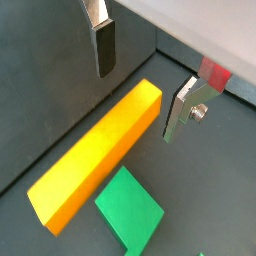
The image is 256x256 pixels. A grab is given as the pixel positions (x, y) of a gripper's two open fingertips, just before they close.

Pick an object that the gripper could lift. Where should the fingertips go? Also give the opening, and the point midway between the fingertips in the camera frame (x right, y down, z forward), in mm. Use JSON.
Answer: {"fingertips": [[69, 146], [116, 193]], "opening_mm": 87, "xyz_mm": [-45, 40, 210]}

